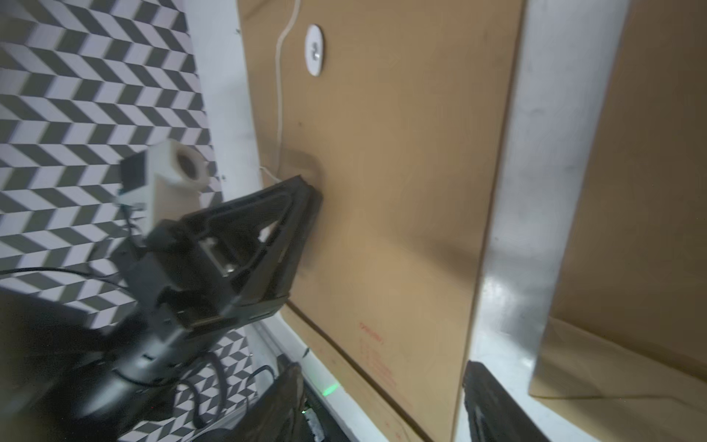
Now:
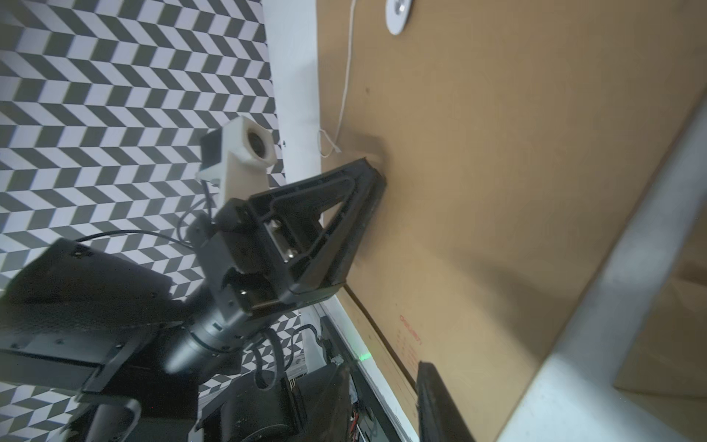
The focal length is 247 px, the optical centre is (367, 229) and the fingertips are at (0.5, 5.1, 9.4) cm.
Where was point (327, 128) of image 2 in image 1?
[267, 165]
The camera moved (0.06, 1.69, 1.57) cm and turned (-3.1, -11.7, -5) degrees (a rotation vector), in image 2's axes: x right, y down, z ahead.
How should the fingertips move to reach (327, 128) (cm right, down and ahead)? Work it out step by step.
Same point in image 1: (267, 165)
Lens distortion: small, but non-square pixels can throw off triangulation
Estimated depth ≈ 24.0 cm
Right of the camera ≈ -3.9 cm
Down from the camera ≈ -9.2 cm
From the fingertips = (right, down, depth) - fingertips = (-3.9, -9.2, 24.0) - (0.5, 5.1, 9.4) = (-4.4, -14.3, 14.6) cm
If I closed now, would that point be between the fingertips? no
